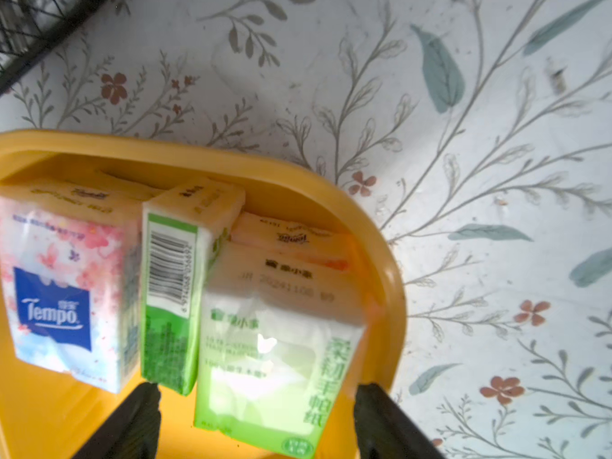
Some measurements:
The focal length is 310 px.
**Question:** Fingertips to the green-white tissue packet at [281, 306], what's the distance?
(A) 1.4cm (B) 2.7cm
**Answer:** B

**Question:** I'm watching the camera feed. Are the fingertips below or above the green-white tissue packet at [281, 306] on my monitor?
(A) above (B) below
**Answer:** B

